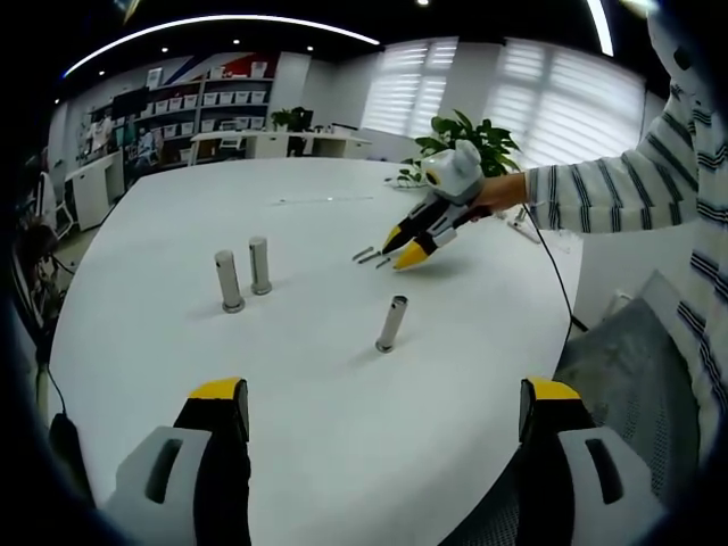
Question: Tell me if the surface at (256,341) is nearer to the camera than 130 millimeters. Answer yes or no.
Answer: No

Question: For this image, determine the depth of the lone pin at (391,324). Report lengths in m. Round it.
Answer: 0.22 meters

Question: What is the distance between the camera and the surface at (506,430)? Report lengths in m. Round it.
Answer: 0.18 meters

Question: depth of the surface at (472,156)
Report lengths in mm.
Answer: 263 millimeters

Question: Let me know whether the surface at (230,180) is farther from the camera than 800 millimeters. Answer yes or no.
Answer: No

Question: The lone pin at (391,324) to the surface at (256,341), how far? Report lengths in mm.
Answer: 130 millimeters

